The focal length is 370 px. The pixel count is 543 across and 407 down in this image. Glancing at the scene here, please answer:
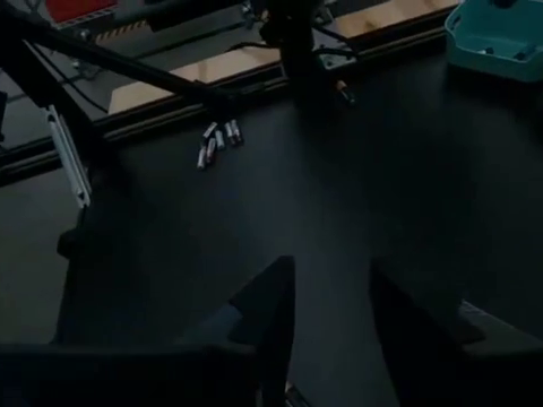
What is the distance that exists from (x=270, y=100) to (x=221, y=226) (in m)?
0.241

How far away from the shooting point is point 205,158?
21.30 inches

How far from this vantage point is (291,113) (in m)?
0.560

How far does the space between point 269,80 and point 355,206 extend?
28.6 cm

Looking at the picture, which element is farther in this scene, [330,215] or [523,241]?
[330,215]

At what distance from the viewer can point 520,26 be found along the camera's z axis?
50.4cm

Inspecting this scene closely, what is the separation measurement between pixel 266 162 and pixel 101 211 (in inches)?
9.77

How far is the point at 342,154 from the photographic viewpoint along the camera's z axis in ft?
1.591

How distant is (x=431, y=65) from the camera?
21.47 inches

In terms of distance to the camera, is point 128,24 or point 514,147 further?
point 128,24

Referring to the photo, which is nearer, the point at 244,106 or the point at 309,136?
the point at 309,136

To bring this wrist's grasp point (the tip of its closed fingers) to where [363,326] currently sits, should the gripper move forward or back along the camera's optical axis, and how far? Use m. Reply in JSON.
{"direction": "forward", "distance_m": 0.240}

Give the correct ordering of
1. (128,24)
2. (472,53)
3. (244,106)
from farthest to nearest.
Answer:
(128,24) > (244,106) > (472,53)

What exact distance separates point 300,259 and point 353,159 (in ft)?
0.507

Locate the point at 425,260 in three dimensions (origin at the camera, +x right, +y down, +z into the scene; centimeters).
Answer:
(16.0, 5.9, 36.9)

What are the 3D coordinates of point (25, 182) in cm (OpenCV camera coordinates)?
(-41.6, -3.6, 64.5)

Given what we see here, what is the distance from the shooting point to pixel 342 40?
1.944 ft

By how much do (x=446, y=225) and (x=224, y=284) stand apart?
0.829 ft

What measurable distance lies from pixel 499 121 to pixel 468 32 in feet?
0.620

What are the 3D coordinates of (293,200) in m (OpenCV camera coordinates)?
(0.028, -0.004, 0.460)

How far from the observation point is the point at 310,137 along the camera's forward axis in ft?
1.703

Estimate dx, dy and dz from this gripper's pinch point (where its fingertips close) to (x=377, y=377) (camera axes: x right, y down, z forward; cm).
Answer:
(7.7, 13.6, 21.2)

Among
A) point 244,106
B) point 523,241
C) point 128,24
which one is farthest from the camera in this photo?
point 128,24

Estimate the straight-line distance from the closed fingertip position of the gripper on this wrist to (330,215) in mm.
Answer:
329

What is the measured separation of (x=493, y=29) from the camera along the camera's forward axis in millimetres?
530

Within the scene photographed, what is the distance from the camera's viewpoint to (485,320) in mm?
63

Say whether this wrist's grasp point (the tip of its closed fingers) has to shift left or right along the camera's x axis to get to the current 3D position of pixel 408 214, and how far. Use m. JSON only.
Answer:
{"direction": "right", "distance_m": 0.138}
